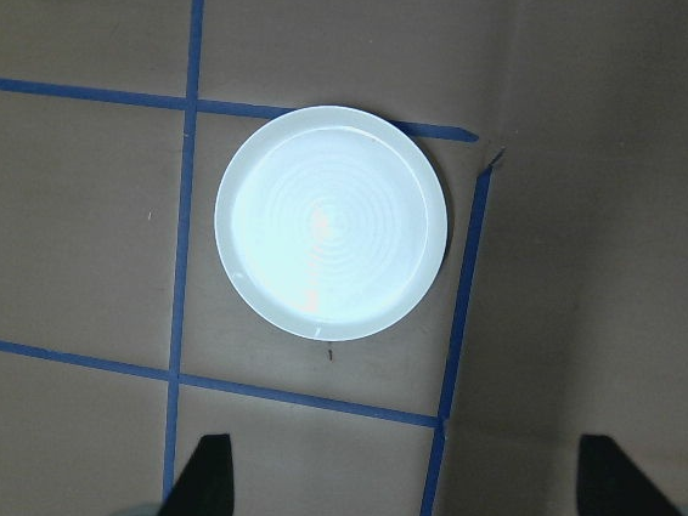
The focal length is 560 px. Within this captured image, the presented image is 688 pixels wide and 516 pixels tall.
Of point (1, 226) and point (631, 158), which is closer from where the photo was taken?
point (631, 158)

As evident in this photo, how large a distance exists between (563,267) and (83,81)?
0.415 metres

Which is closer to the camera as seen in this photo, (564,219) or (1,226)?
(564,219)

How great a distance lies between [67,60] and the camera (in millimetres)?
467

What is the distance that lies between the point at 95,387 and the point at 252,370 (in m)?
0.152

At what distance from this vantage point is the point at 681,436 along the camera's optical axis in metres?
0.437

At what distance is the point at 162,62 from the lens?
17.91 inches

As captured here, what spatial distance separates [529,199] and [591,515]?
0.325 metres

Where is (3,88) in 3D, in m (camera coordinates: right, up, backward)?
(-0.289, 0.144, -0.480)

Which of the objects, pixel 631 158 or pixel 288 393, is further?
pixel 288 393

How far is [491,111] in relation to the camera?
421 mm

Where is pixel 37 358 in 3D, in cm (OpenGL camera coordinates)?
(-28.3, -9.3, -51.8)

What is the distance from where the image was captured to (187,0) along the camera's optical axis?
0.444 meters

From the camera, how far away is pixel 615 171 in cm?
41.4

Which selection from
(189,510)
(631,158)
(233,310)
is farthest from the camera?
(233,310)

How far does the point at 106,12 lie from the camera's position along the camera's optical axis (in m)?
0.456

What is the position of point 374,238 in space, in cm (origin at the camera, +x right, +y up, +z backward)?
(2.5, 1.5, -44.6)

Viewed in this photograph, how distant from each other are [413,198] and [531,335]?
0.143 metres

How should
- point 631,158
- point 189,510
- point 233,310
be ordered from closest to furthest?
point 189,510
point 631,158
point 233,310

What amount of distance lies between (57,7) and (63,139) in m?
0.105

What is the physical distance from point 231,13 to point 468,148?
8.31 inches

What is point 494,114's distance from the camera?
42.1 centimetres

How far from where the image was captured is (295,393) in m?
0.483
